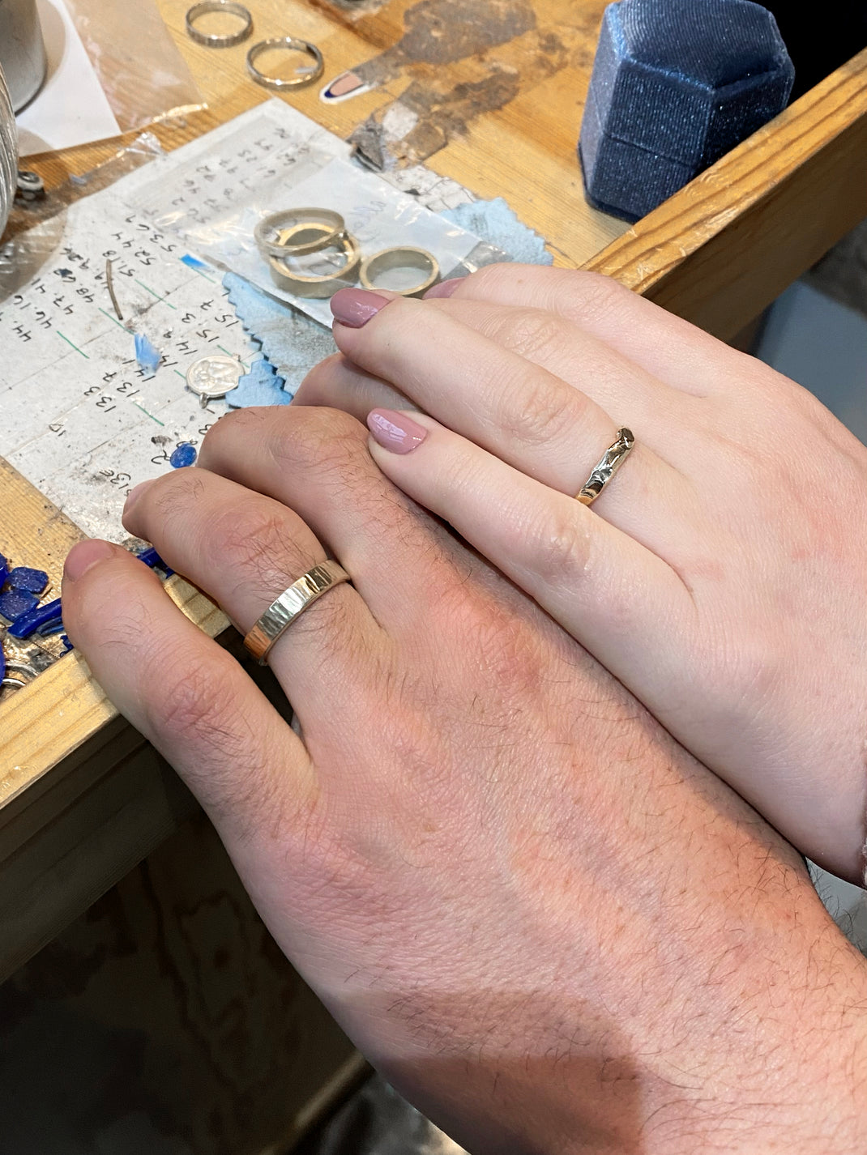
length of the silver ring @ column 292, row 607: 2.2 cm
more remote of the silver ring @ column 292, row 607 and the ring on plastic bag @ column 306, row 225: The ring on plastic bag
longest extent of the ring on plastic bag @ column 306, row 225: 2.1 cm
real distance the ring on plastic bag @ column 306, row 225 to the silver ring @ column 292, row 607: 12.0 cm
